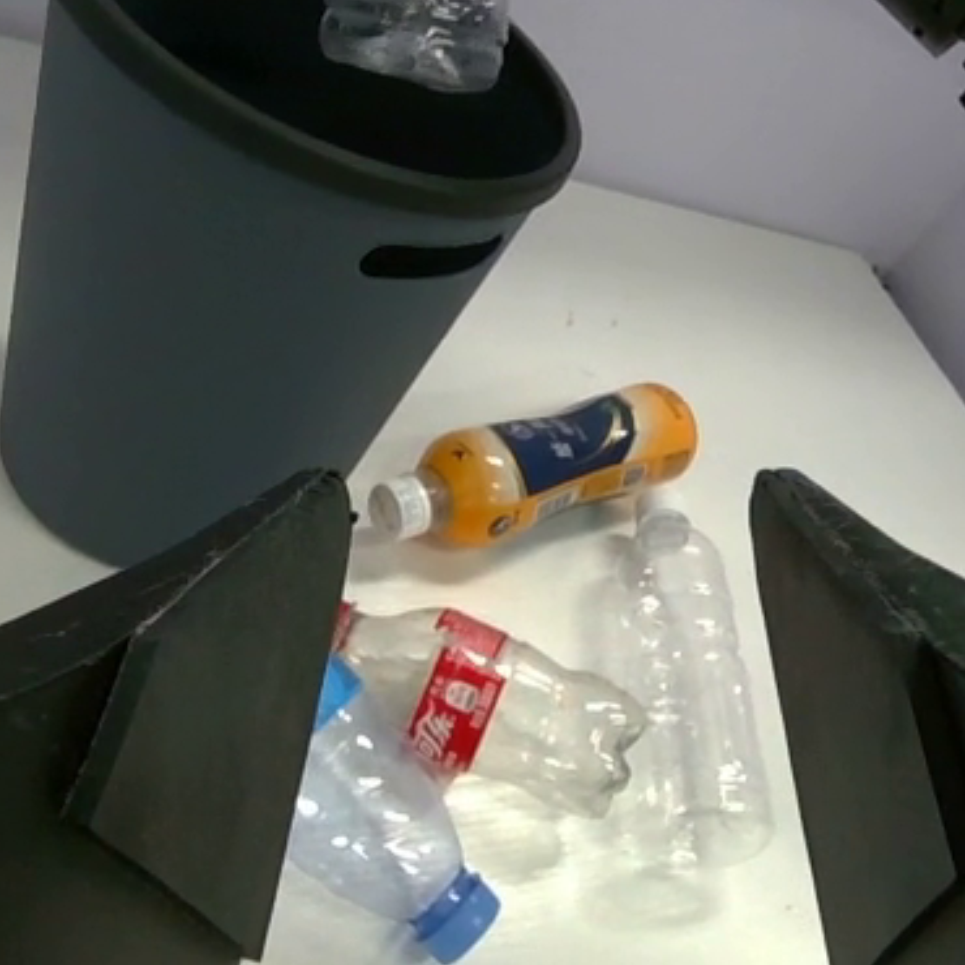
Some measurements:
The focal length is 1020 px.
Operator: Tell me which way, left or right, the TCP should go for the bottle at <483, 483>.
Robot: left
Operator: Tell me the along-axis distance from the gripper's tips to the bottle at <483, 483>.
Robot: around 198 millimeters
